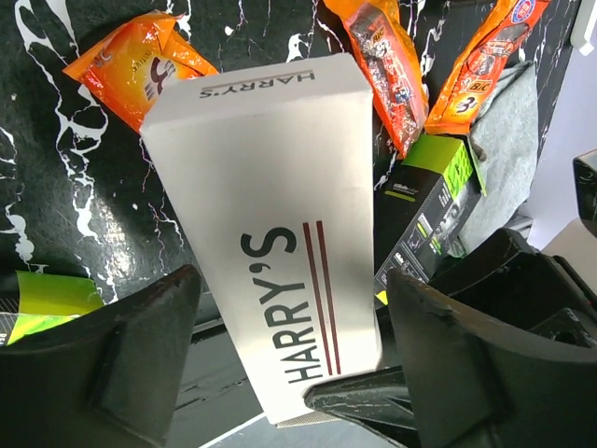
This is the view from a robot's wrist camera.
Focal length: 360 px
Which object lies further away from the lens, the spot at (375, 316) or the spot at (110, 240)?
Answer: The spot at (110, 240).
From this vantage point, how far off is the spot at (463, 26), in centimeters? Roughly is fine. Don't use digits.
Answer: Forty centimetres.
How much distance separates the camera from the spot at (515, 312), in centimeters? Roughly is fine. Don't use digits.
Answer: Seventeen centimetres.
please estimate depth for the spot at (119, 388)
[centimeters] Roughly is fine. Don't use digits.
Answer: Eight centimetres.
